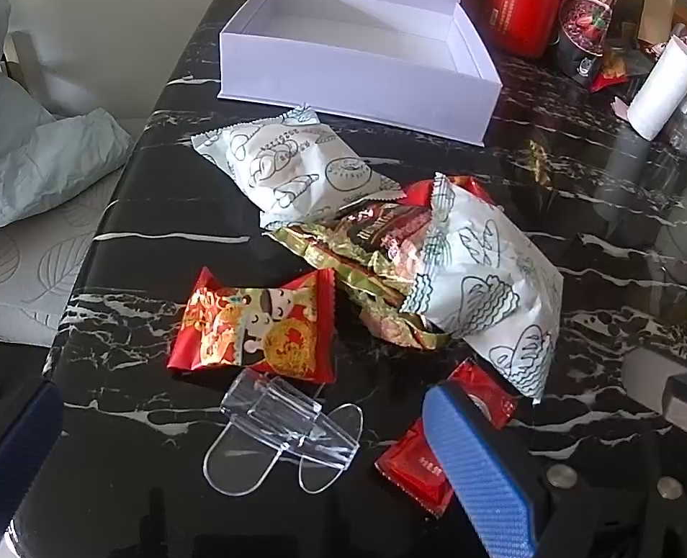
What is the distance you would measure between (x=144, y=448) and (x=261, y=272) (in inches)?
4.39

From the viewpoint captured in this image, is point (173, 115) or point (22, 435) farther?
point (173, 115)

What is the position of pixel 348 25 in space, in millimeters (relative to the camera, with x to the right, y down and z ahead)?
(19, -297, 466)

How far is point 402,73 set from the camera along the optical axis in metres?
0.305

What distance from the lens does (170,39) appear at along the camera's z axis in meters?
0.676

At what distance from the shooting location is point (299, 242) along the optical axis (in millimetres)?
213

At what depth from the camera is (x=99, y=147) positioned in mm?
618

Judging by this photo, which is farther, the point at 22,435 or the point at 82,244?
the point at 82,244

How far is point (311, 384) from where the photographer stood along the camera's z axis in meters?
0.201

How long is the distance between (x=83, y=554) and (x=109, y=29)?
830 millimetres

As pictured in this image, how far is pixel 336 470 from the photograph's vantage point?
18.0 centimetres

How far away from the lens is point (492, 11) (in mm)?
486

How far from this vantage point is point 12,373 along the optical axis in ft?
2.436

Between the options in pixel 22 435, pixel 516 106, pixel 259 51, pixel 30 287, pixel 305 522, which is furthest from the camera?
pixel 30 287

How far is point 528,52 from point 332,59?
362 mm

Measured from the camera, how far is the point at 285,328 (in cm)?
19.2

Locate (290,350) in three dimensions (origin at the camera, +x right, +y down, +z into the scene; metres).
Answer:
(-0.022, 0.031, 0.190)

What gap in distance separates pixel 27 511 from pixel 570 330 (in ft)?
0.998

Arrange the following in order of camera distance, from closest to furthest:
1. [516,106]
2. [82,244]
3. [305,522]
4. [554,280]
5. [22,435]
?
[22,435] → [305,522] → [554,280] → [516,106] → [82,244]

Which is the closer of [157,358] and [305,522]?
[305,522]

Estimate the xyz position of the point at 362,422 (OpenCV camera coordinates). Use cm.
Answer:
(1.0, 6.4, 19.2)

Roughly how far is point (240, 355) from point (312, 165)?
113 mm

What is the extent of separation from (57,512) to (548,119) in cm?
50.9
